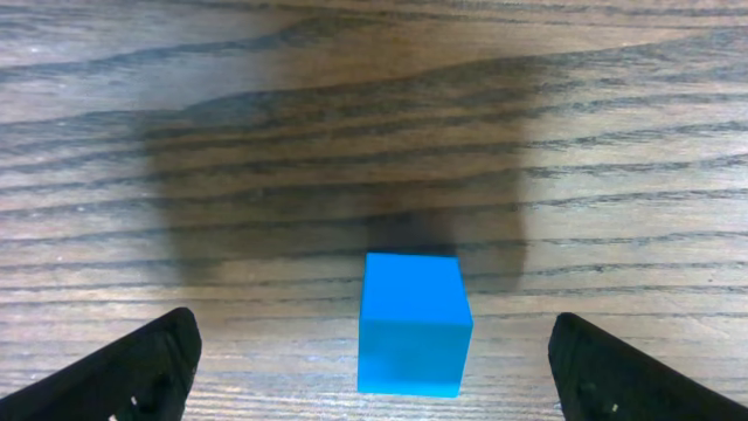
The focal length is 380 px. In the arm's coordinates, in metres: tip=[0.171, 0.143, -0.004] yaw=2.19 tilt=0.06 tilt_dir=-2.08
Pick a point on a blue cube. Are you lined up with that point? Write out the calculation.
Blue cube: at (416, 319)
Where the gripper would land: (373, 332)
Offset right in the image ≈ 0.010 m
Offset up in the image ≈ 0.012 m
Image right, in the arm's axes = (cos(yaw), sin(yaw)) = (cos(2.19), sin(2.19)) = (-0.580, 0.814)
Image up, in the arm's axes = (-sin(yaw), cos(yaw)) = (-0.814, -0.580)
Move = offset right × image right + offset up × image up = 0.010 × (-0.580, 0.814) + 0.012 × (-0.814, -0.580) = (-0.016, 0.001) m
Goal = tip + move = (0.171, 0.143) + (-0.016, 0.001) = (0.155, 0.144) m
Length of the move = √((-0.016)² + 0.001²) = 0.016 m
Lined up (within 0.02 m)? 0.016 < 0.02, so yes
